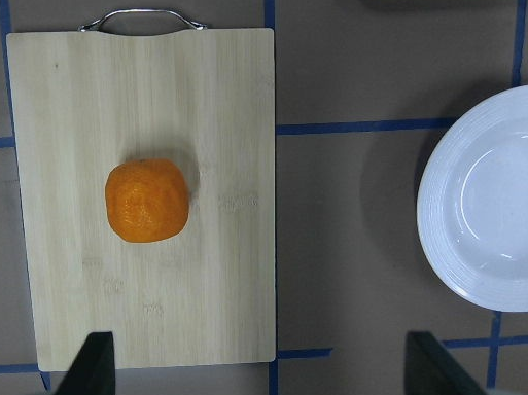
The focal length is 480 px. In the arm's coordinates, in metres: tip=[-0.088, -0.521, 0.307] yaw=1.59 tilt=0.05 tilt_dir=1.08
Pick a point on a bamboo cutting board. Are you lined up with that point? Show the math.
Bamboo cutting board: at (103, 100)
Where the gripper would land: (219, 191)
Error right in the picture ≈ -0.104 m
Error up in the picture ≈ 0.088 m
Picture right, in the arm's axes = (cos(yaw), sin(yaw)) = (cos(1.59), sin(1.59)) = (-0.019, 1.000)
Picture up, in the arm's axes = (-sin(yaw), cos(yaw)) = (-1.000, -0.019)
Move = error right · picture right + error up · picture up = -0.104 · (-0.019, 1.000) + 0.088 · (-1.000, -0.019) = (-0.086, -0.106) m
Target = tip + move = (-0.088, -0.521) + (-0.086, -0.106) = (-0.174, -0.627) m
Distance to move = √((-0.086)² + (-0.106)²) = 0.136 m
Lined up (within 0.02 m)? 0.136 ≥ 0.02, so no
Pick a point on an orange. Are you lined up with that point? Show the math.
Orange: at (146, 191)
Where the gripper would land: (219, 191)
Error right in the picture ≈ -0.062 m
Error up in the picture ≈ 0.012 m
Picture right, in the arm's axes = (cos(yaw), sin(yaw)) = (cos(1.59), sin(1.59)) = (-0.019, 1.000)
Picture up, in the arm's axes = (-sin(yaw), cos(yaw)) = (-1.000, -0.019)
Move = error right · picture right + error up · picture up = -0.062 · (-0.019, 1.000) + 0.012 · (-1.000, -0.019) = (-0.011, -0.062) m
Target = tip + move = (-0.088, -0.521) + (-0.011, -0.062) = (-0.099, -0.583) m
Distance to move = √((-0.011)² + (-0.062)²) = 0.063 m
Lined up (within 0.02 m)? 0.063 ≥ 0.02, so no
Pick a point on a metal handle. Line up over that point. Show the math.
Metal handle: at (94, 27)
Where the gripper would land: (219, 191)
Error right in the picture ≈ -0.111 m
Error up in the picture ≈ 0.154 m
Picture right, in the arm's axes = (cos(yaw), sin(yaw)) = (cos(1.59), sin(1.59)) = (-0.019, 1.000)
Picture up, in the arm's axes = (-sin(yaw), cos(yaw)) = (-1.000, -0.019)
Move = error right · picture right + error up · picture up = -0.111 · (-0.019, 1.000) + 0.154 · (-1.000, -0.019) = (-0.152, -0.114) m
Target = tip + move = (-0.088, -0.521) + (-0.152, -0.114) = (-0.240, -0.635) m
Distance to move = √((-0.152)² + (-0.114)²) = 0.190 m
Lined up before the move (within 0.02 m)? 0.190 ≥ 0.02, so no
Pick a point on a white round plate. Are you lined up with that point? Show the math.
White round plate: at (482, 186)
Where the gripper would land: (219, 191)
Error right in the picture ≈ 0.262 m
Error up in the picture ≈ -0.006 m
Picture right, in the arm's axes = (cos(yaw), sin(yaw)) = (cos(1.59), sin(1.59)) = (-0.019, 1.000)
Picture up, in the arm's axes = (-sin(yaw), cos(yaw)) = (-1.000, -0.019)
Move = error right · picture right + error up · picture up = 0.262 · (-0.019, 1.000) + (-0.006) · (-1.000, -0.019) = (0.001, 0.262) m
Target = tip + move = (-0.088, -0.521) + (0.001, 0.262) = (-0.087, -0.259) m
Distance to move = √(0.001² + 0.262²) = 0.262 m
Lined up (within 0.02 m)? 0.262 ≥ 0.02, so no
